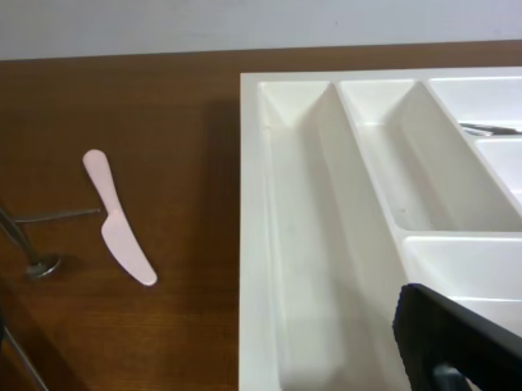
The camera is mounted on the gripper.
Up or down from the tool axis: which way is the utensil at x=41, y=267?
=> Down
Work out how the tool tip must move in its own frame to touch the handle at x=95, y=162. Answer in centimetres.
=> Left by 10.3 centimetres, down by 10.6 centimetres and forward by 29.0 centimetres
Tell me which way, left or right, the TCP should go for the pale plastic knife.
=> Left
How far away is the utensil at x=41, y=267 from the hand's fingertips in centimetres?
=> 24.1 centimetres
